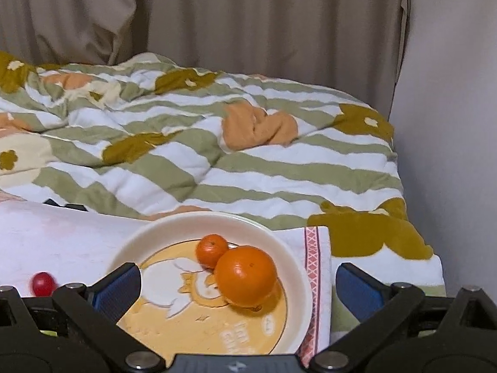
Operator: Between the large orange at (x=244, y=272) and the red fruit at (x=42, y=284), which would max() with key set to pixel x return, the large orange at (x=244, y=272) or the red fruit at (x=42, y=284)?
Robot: the large orange
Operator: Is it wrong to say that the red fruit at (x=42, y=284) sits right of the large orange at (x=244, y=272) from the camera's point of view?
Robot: yes
